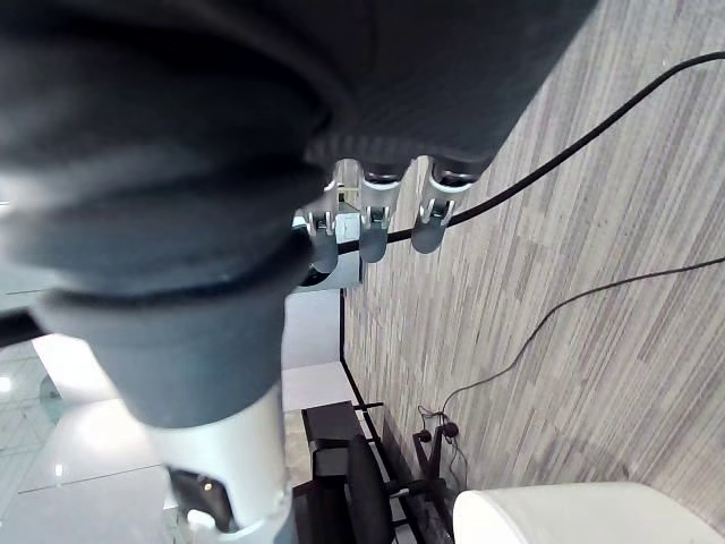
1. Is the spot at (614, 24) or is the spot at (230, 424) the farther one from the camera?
the spot at (614, 24)
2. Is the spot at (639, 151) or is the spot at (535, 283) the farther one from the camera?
the spot at (535, 283)
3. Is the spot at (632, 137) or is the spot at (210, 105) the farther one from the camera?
the spot at (632, 137)
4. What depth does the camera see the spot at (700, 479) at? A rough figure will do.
approximately 62 centimetres
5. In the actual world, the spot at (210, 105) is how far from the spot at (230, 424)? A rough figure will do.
approximately 8 centimetres
